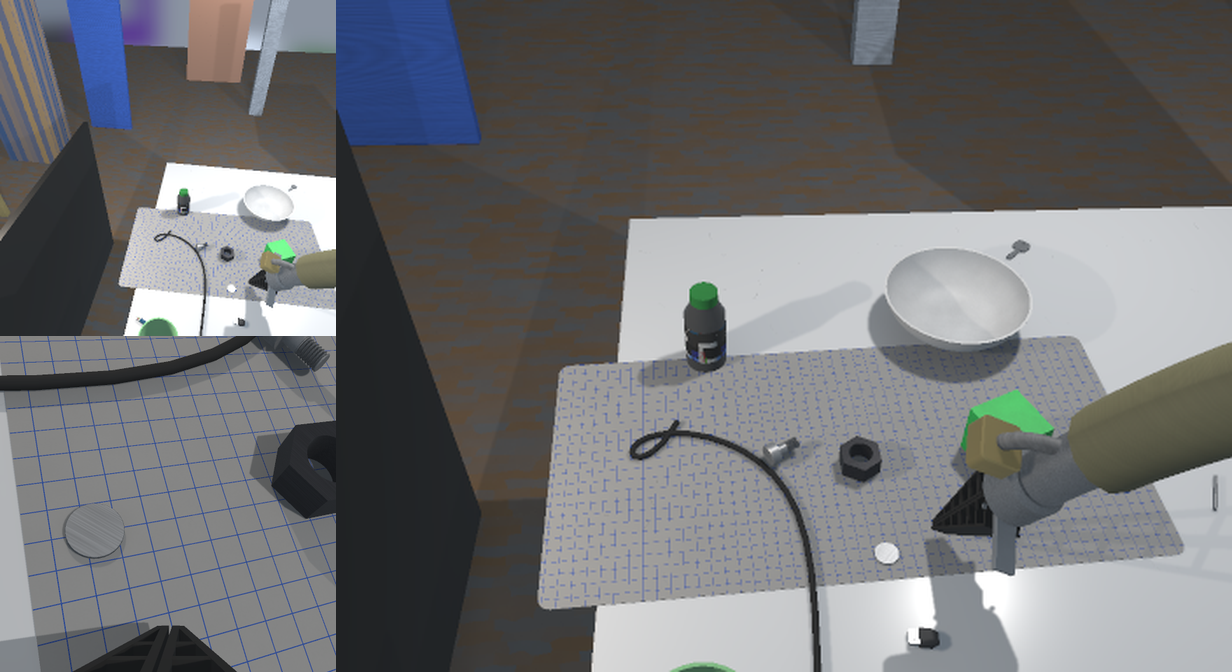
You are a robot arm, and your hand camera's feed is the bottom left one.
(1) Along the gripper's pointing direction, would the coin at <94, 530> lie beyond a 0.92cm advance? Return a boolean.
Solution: true
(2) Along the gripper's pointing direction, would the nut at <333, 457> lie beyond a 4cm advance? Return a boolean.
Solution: true
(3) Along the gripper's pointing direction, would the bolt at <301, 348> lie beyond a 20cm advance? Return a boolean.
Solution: false
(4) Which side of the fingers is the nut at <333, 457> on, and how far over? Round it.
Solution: right: 7cm
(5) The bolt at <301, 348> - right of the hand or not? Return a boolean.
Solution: true
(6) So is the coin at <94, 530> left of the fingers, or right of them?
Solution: left
